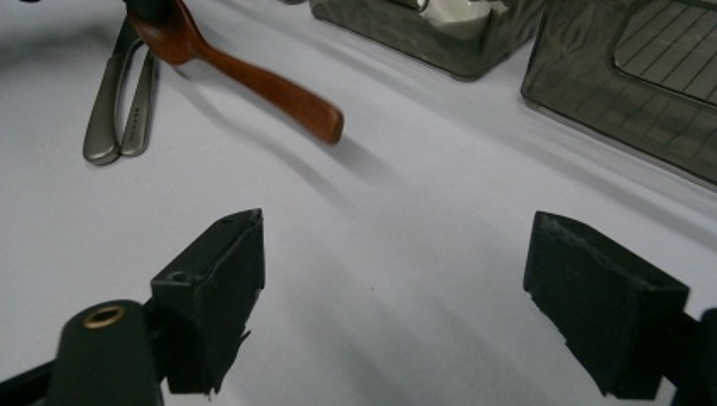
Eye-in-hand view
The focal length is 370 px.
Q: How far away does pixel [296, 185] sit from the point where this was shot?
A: 0.171 m
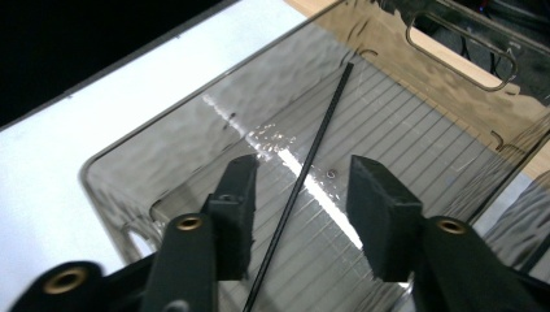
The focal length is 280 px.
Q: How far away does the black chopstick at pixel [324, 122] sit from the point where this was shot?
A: 0.240 m
